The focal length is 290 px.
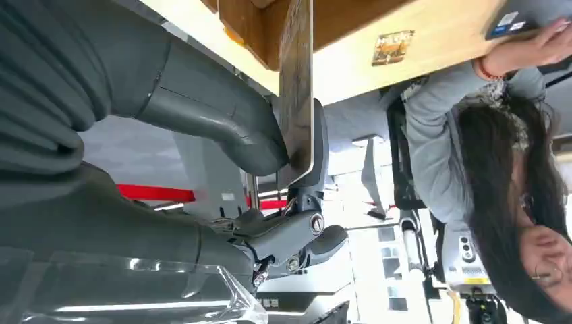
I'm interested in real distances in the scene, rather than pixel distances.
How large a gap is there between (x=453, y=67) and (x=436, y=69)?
0.05m

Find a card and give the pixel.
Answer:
[297, 82]

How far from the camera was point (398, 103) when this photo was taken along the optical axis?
2.834 feet

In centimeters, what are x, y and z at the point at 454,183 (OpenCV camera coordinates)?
(39.9, 4.7, 68.8)

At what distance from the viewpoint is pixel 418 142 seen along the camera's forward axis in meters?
0.71

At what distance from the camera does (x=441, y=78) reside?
595 mm

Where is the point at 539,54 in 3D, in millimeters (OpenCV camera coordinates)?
(400, -173, 456)

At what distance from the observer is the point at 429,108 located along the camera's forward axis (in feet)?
2.09

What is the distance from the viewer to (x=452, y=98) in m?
0.60

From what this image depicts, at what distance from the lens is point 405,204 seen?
3.031ft

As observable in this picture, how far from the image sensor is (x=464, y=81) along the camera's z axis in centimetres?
57.2

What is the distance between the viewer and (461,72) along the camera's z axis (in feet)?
1.87
